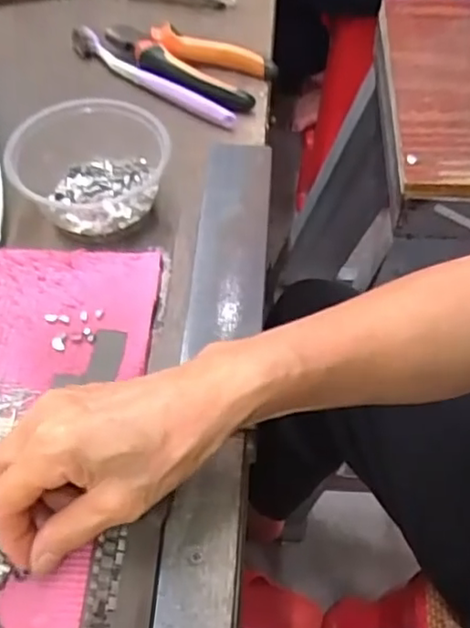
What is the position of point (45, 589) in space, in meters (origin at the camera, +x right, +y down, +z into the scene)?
(-0.094, 0.137, 0.311)

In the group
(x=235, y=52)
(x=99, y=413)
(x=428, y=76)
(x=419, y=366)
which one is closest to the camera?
(x=99, y=413)

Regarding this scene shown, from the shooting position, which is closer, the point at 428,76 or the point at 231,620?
the point at 231,620

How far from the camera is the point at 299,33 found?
1221 mm

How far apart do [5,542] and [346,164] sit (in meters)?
0.695

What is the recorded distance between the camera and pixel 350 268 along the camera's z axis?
112.0 centimetres

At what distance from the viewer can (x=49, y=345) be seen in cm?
39.7

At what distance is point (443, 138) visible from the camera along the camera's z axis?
0.585 metres

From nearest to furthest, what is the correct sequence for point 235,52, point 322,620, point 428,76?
point 235,52
point 428,76
point 322,620

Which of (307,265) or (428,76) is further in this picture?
(307,265)

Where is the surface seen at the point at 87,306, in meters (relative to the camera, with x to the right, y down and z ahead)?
(-0.093, -0.003, 0.415)

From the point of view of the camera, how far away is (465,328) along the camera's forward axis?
0.335 meters

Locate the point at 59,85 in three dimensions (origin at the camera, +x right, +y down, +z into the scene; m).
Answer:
(-0.155, -0.201, 0.604)

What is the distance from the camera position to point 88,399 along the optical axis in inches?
11.60

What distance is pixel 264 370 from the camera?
30.6cm

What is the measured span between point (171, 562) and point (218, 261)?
20.3cm

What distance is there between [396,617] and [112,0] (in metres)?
0.684

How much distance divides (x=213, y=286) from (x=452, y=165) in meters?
0.266

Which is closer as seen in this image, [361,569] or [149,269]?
[149,269]

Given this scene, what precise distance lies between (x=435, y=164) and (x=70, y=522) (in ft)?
1.420

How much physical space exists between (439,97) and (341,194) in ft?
0.975

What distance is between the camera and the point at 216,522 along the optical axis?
341mm

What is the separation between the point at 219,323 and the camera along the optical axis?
414 mm
